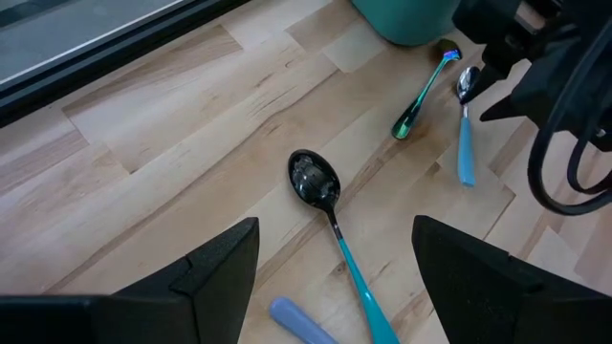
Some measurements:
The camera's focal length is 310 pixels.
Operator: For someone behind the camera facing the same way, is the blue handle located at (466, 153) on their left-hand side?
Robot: No
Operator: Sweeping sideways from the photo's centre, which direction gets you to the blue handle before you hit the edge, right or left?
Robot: Right
